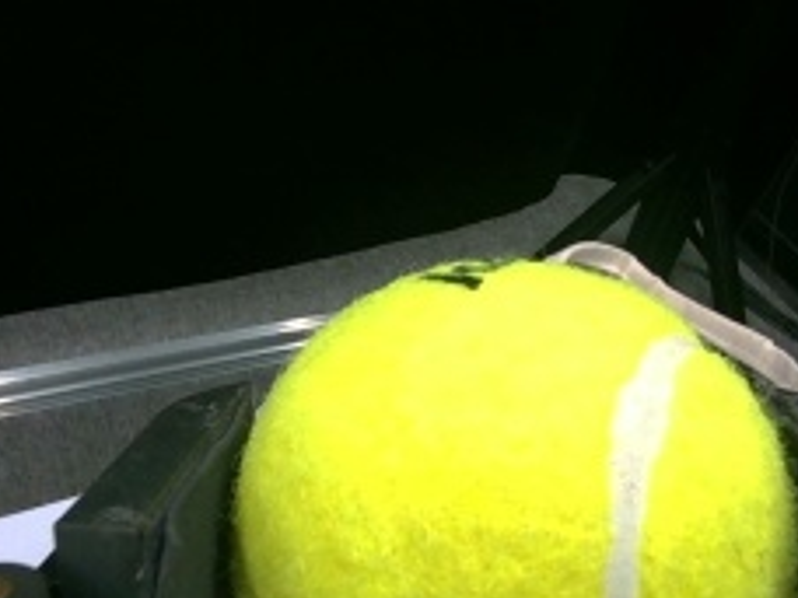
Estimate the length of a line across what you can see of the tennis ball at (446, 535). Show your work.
Actual size ≈ 5.9 cm
Edge pixels: (236, 535), (796, 535)
Size in pixels = 796 - 236 = 560 px
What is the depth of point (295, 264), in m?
1.30
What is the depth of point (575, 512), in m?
0.07
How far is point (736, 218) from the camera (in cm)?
147.1
